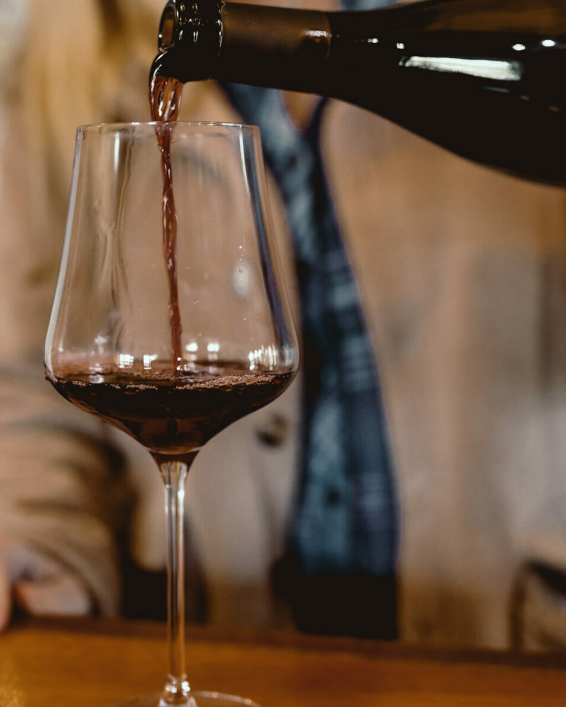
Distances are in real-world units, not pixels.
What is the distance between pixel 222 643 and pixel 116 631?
0.08m

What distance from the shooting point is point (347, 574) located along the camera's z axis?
101cm

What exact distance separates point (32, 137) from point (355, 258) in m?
0.38

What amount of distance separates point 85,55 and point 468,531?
610 mm

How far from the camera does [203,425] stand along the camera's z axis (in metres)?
0.52

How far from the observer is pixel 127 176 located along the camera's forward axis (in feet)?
1.68

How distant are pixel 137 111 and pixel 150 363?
579 millimetres

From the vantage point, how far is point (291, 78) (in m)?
0.57

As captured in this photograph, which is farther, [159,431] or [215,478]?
[215,478]

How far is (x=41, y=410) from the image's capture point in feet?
3.33

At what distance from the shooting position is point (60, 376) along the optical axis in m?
0.53

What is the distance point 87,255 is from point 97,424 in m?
0.55

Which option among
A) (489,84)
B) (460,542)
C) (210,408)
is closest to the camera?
(210,408)

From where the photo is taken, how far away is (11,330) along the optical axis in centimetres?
108

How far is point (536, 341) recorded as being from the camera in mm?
978

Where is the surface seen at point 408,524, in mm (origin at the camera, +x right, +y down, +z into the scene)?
(116, 159, 974)

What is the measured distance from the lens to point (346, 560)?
39.8 inches

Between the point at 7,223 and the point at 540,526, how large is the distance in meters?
0.62

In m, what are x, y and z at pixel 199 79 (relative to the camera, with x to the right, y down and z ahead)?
(-0.04, -0.14, 0.54)

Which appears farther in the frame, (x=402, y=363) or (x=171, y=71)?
(x=402, y=363)

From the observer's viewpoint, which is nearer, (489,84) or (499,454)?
(489,84)

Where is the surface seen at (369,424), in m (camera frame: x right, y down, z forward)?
(0.08, 0.07, 0.99)

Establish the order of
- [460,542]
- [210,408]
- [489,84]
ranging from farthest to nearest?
[460,542], [489,84], [210,408]
